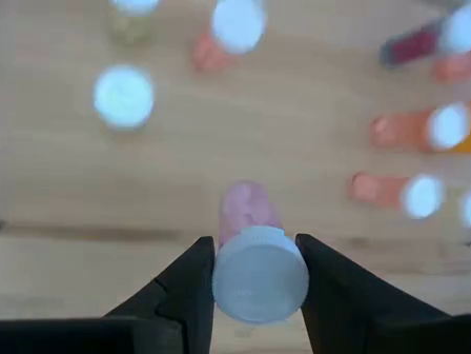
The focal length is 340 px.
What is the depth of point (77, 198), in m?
0.211
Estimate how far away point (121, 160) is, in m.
0.216
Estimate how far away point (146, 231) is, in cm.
27.3
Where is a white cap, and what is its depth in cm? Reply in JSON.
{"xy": [261, 274], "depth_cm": 9.0}
